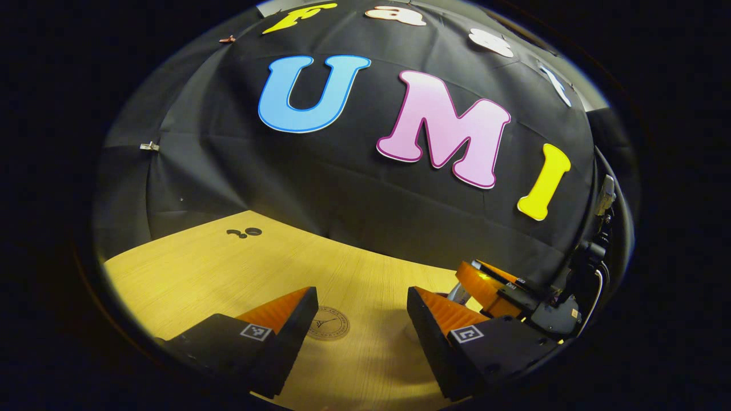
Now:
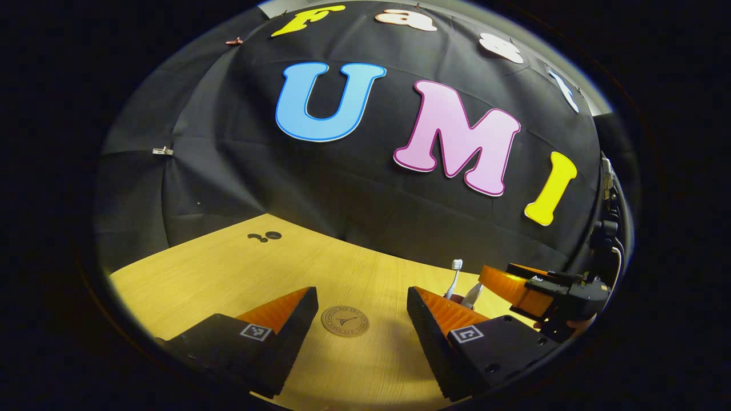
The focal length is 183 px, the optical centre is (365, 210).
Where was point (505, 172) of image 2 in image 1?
[495, 163]
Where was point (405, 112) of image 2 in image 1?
[390, 102]
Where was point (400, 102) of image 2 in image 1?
[385, 92]
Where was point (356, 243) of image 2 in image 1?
[340, 240]
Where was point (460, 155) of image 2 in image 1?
[447, 145]
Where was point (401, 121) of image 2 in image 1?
[386, 111]
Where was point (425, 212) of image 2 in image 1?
[412, 205]
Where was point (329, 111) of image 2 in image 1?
[311, 102]
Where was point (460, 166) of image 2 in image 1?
[447, 157]
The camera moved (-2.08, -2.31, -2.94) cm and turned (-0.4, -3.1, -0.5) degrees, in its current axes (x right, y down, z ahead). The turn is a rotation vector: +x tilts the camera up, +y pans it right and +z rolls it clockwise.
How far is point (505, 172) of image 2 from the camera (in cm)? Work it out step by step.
In image 1: (495, 163)
Lens distortion: too large to triangulate
Depth by eye ≈ 42.4 cm
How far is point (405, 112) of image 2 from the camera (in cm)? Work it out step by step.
In image 1: (390, 102)
Lens distortion: too large to triangulate
Depth by eye ≈ 41.7 cm
